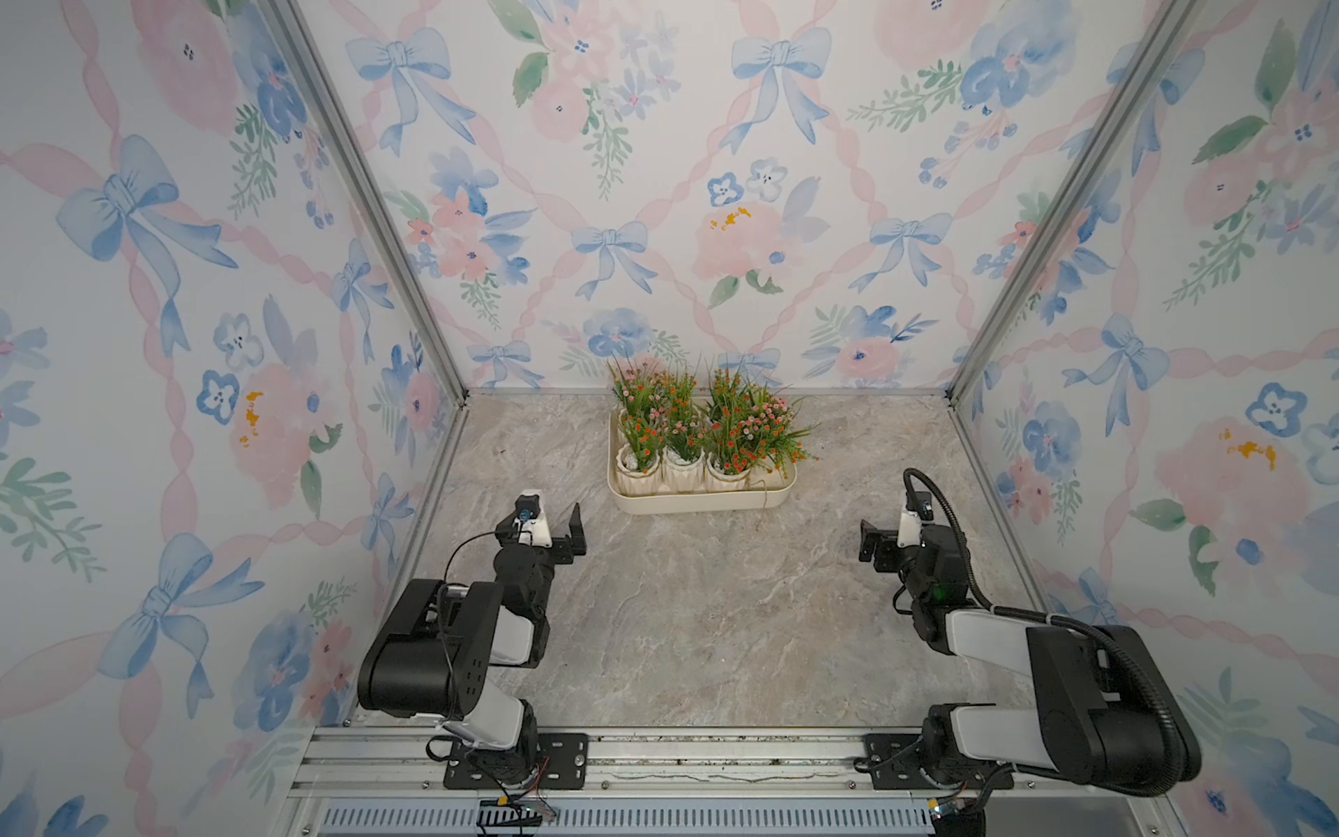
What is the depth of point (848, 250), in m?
1.003
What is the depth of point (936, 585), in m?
0.719
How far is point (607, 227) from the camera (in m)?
0.964
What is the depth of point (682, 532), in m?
1.005
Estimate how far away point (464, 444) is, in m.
1.144
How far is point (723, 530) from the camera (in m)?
1.008
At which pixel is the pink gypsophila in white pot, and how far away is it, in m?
(637, 390), 1.001 m
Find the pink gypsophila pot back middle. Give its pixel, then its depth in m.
(685, 452), 1.017 m
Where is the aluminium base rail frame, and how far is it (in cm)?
(814, 778), 74.9 cm
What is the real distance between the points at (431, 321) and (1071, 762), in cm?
119.4
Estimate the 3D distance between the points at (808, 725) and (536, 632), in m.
0.438
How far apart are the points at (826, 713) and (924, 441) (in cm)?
62.7
